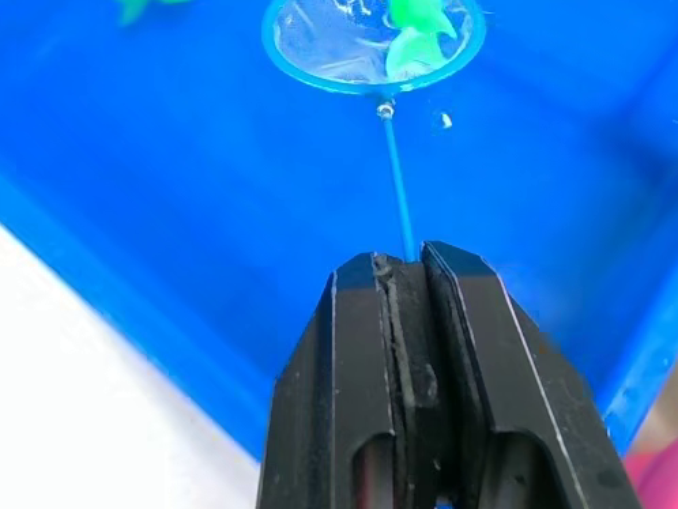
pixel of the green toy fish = (x=417, y=3)
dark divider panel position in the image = Not in view
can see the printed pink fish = False
